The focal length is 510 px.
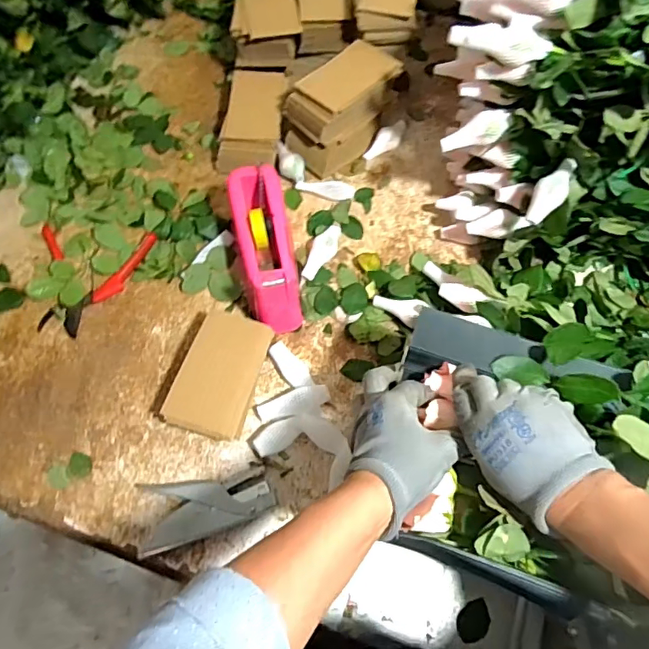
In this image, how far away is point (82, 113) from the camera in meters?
0.82

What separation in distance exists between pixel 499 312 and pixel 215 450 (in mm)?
371

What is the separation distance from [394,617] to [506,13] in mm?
661

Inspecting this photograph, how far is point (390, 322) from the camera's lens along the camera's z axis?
0.69 m

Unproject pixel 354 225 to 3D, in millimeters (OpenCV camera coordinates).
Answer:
(44, -147, 747)

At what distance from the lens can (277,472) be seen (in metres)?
0.60

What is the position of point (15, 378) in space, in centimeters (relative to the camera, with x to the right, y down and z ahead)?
(-38.3, 6.6, 64.6)

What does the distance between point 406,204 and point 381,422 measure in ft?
1.44

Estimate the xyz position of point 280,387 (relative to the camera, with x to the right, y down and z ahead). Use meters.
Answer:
(-0.055, 0.079, 0.646)

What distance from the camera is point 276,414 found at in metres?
0.63

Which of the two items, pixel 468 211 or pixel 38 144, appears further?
pixel 38 144

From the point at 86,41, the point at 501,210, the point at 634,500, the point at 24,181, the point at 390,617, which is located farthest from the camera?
the point at 86,41

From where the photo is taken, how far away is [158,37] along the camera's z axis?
0.91m

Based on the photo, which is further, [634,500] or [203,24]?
[203,24]

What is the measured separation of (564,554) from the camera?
41.9cm

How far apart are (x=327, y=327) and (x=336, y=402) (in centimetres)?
10.3

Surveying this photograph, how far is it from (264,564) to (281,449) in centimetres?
26.9

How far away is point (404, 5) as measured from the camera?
71.9 cm

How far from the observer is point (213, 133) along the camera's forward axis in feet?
2.65

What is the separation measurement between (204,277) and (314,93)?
0.997ft

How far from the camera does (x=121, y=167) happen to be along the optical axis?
779 mm

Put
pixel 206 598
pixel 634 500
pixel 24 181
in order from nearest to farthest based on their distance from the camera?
pixel 206 598 < pixel 634 500 < pixel 24 181

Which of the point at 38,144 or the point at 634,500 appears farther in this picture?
the point at 38,144
